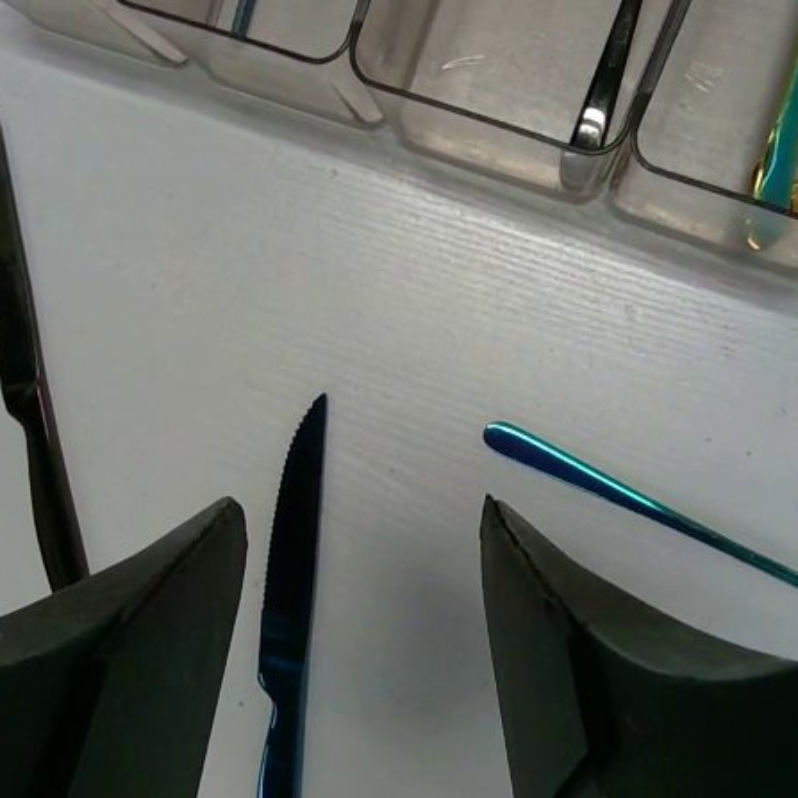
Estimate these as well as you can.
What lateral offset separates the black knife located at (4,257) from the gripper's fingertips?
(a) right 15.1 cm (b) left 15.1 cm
b
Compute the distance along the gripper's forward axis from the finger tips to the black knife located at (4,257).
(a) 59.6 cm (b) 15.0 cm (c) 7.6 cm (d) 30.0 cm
b
